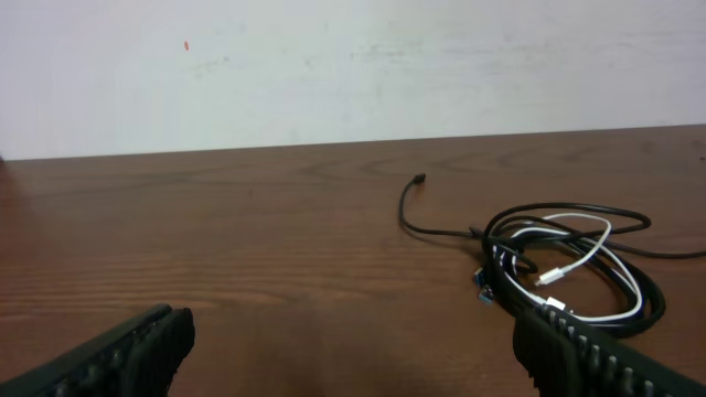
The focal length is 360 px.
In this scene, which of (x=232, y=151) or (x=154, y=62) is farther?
(x=232, y=151)

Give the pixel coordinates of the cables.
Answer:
[574, 265]

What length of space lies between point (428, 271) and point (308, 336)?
0.425 ft

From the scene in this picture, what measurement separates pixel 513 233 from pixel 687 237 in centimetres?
19.2

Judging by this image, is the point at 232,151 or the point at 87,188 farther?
the point at 232,151

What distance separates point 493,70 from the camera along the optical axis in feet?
1.838

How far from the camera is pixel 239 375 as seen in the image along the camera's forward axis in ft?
0.856

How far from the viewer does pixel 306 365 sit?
0.873 ft

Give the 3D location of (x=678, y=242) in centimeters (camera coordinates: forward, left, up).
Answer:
(36.7, -33.5, -4.5)

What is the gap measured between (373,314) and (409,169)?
0.270m

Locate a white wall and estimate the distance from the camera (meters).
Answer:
(353, 66), 0.544 meters

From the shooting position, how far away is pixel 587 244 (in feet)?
1.127

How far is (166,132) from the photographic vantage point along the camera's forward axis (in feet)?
1.907

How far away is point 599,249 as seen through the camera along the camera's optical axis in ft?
1.110

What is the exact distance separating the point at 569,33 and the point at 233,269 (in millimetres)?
584

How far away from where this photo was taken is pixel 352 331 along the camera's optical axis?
0.290 metres

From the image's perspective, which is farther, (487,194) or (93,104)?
(93,104)

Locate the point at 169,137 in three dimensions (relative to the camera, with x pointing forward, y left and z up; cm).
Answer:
(58.6, 30.7, 10.2)

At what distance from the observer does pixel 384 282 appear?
0.335 m
